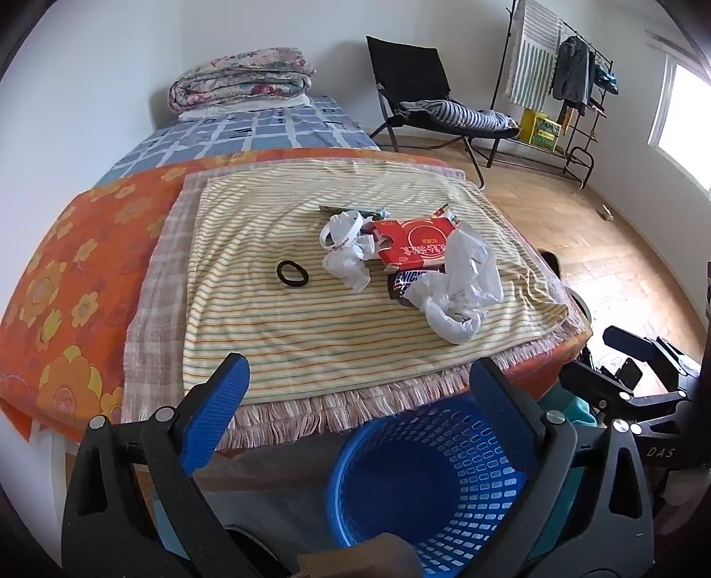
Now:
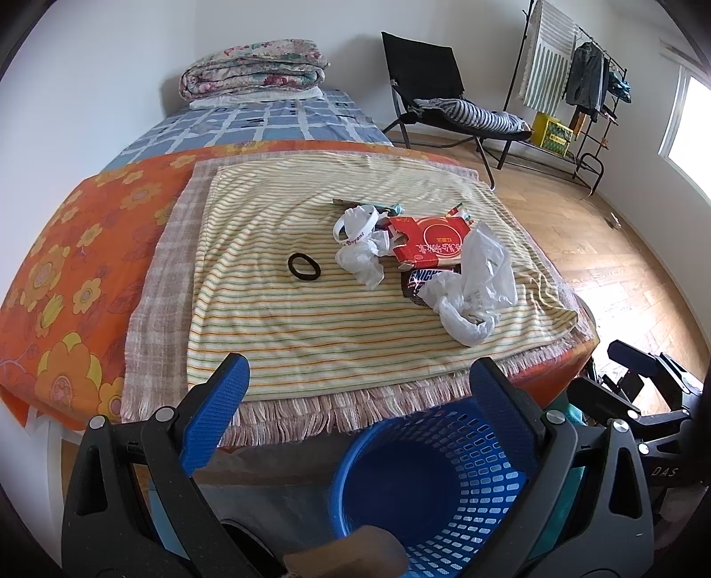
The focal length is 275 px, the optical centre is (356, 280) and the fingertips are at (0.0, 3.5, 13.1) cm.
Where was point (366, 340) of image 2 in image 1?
[355, 342]
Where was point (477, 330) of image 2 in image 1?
[463, 328]
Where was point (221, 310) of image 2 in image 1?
[214, 318]
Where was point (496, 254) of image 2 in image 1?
[480, 252]
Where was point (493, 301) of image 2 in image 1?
[478, 298]
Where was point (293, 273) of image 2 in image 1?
[282, 280]
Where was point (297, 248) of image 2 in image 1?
[286, 256]
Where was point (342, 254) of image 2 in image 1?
[328, 259]
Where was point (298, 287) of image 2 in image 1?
[287, 293]
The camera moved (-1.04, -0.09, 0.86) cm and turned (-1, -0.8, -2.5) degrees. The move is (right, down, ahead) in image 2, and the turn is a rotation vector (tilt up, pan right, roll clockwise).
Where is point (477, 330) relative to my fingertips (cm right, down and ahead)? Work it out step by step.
Match in image 1: (463, 328)
Lens distortion: too large to triangulate
Depth ~ 25.2 cm
Right of the camera ~ 12.1 cm
Down from the camera ~ 5.0 cm
Offset = (right, down, depth) - fingertips = (12.1, 5.0, 25.2) - (0.0, 3.5, 13.1) = (12.1, 1.5, 12.1) cm
Is that point where the fingertips would close? no
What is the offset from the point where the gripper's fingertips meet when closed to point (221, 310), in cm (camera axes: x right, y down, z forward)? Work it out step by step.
Match in image 1: (214, 318)
Lens distortion: too large to triangulate
Depth ~ 26.3 cm
Right of the camera ~ -14.2 cm
Down from the camera ~ 3.1 cm
Offset = (right, down, depth) - fingertips = (-14.2, 3.1, 26.3) - (0.0, 3.5, 13.1) = (-14.2, -0.4, 13.2) cm
Is that point where the fingertips would close? no
